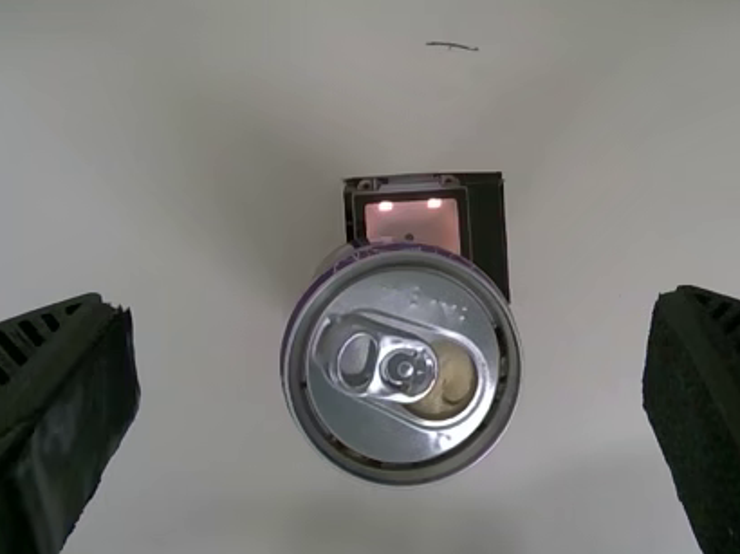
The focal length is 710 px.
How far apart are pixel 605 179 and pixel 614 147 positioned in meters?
0.02

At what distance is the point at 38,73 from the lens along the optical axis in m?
0.30

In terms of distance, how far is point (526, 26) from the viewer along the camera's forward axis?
308mm

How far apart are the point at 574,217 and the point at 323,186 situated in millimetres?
114

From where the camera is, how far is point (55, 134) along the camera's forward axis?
30.3 centimetres

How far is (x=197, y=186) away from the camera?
307 mm

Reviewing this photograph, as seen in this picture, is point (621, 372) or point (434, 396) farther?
point (621, 372)

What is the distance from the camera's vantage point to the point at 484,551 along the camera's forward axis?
12.73 inches

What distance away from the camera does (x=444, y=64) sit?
1.009 feet

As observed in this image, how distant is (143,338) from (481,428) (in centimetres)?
17.5

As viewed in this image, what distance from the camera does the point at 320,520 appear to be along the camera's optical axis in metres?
0.32

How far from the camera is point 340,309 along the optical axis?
7.24 inches

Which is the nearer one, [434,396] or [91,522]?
[434,396]

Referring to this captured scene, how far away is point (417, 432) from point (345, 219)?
0.14 m

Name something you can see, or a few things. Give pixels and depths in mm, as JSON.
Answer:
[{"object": "purple can", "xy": [403, 369], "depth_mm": 185}, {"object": "small black scanner", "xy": [490, 215], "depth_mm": 313}]

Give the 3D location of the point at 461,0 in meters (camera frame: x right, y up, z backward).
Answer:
(0.041, 0.123, -0.306)

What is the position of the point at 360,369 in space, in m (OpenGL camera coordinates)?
(-0.002, -0.024, -0.185)
